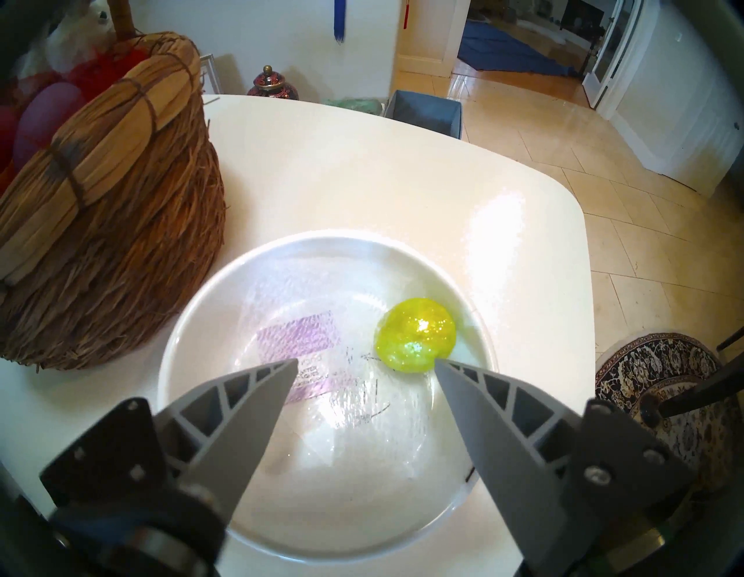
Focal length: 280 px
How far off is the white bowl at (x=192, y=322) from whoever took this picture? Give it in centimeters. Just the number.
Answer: 11.9
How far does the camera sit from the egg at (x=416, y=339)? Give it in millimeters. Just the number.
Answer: 125
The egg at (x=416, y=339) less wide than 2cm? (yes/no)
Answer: No
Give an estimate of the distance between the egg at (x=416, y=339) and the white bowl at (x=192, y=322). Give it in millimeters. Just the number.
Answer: 99
